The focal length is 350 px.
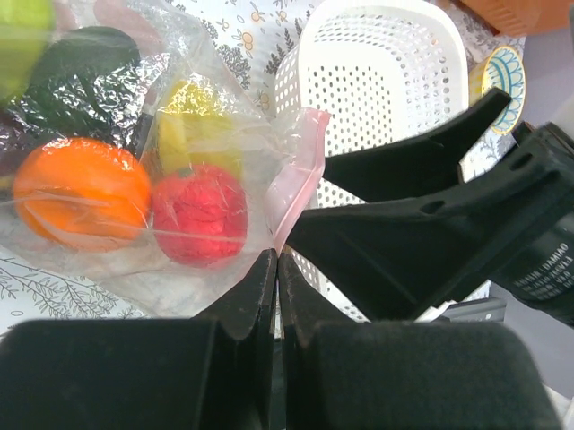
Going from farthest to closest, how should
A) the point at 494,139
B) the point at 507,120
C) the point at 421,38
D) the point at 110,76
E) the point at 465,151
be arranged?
the point at 494,139, the point at 507,120, the point at 421,38, the point at 110,76, the point at 465,151

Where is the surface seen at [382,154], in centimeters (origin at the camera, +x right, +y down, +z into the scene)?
(6.7, -4.2, 23.1)

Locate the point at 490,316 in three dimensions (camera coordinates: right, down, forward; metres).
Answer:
(0.414, 0.194, 0.685)

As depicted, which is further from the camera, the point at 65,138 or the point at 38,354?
the point at 65,138

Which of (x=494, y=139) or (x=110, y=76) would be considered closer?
(x=110, y=76)

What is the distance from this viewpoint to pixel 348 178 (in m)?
0.247

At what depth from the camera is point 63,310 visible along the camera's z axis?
0.964 feet

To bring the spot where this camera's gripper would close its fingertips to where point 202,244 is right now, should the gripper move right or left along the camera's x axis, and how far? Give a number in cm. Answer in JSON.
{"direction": "left", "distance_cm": 4.9}

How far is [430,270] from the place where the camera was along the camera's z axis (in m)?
0.153

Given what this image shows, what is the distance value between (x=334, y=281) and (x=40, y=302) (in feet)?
0.823

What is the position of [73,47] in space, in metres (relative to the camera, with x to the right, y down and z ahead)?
(-0.141, -0.116, 0.236)

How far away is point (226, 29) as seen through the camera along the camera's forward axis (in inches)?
13.27

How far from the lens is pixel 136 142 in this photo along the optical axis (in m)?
0.249

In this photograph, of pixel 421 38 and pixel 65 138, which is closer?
pixel 65 138

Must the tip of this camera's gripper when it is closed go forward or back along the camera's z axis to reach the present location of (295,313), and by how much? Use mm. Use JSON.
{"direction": "back", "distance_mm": 67}

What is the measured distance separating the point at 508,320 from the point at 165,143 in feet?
2.464

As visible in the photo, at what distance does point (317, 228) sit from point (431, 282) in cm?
5.6

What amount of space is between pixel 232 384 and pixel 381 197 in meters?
0.219

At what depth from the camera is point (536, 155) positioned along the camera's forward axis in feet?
0.380

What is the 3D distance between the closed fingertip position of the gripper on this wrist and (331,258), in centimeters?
3.6

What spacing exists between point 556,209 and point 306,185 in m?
0.089

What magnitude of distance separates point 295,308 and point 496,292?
75.8 centimetres

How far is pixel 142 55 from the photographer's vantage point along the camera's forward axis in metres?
0.259

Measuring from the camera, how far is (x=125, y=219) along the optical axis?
22.7cm

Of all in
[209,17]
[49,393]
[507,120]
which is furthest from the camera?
[507,120]

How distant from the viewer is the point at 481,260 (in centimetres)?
13.2

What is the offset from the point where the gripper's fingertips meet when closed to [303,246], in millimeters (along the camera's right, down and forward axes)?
(13, -4, 27)
